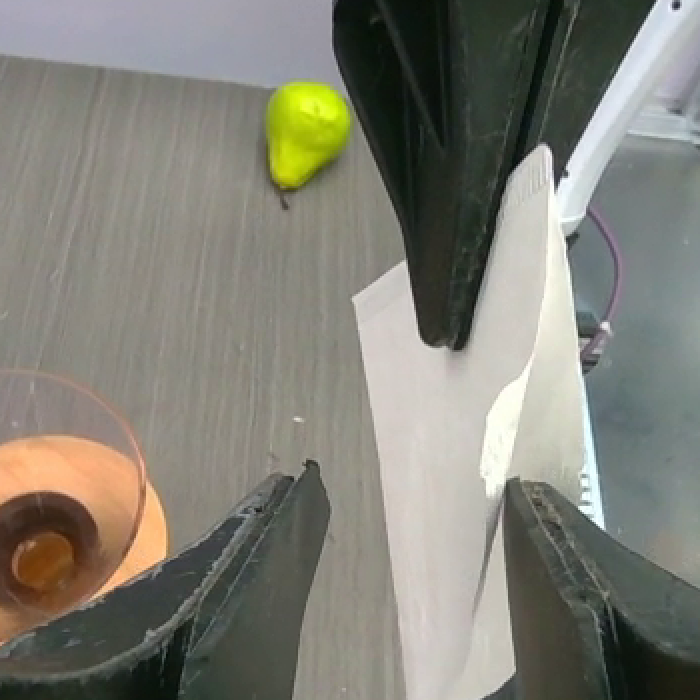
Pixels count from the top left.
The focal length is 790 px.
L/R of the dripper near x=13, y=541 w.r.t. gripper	left
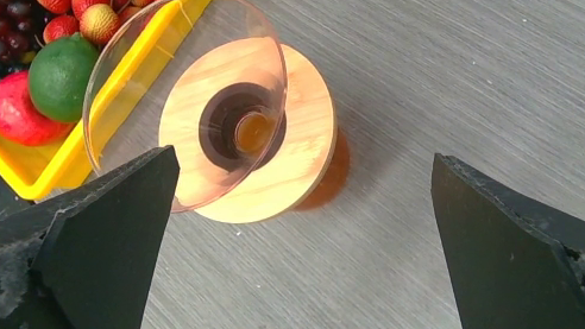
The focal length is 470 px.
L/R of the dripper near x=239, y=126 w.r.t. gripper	left
